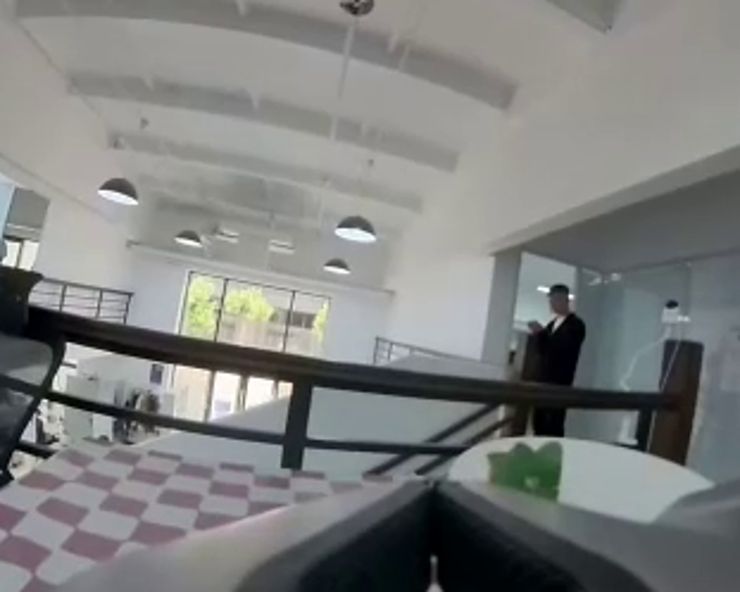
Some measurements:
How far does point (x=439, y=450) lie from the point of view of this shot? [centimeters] roughly 103 centimeters
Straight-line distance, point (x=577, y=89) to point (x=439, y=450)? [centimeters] roughly 275 centimeters
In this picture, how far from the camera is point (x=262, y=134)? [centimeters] roughly 453 centimeters
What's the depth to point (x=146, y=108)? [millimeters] roughly 4088 millimeters
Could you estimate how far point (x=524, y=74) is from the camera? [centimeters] roughly 291 centimeters
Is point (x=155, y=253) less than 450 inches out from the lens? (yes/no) yes
